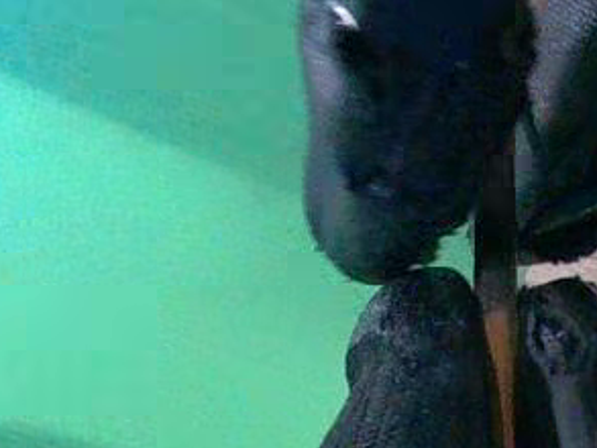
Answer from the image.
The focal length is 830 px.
Q: How far is point (477, 379) from me, looking through this camera?
A: about 6.9 cm
Q: Let me know whether point (522, 243) is farther from the camera than 6.9 cm. Answer yes or no.
A: yes
Q: As seen in the photo, which lies farther from the camera: point (538, 115) or point (333, 47)?
A: point (538, 115)
Q: How far off is point (581, 155) from whoever took this picture?
A: about 8.5 cm
Q: Is point (559, 123) or point (424, 442) the nearer one?
A: point (424, 442)
Q: Taking depth into account, what's the distance between point (424, 442) and point (333, 47)?
A: about 3.1 cm
Q: Let me check the distance from point (477, 379) to point (559, 123).
A: about 3.0 cm
Q: Please determine how far apart point (538, 115) and point (581, 155) are.
A: about 0.7 cm
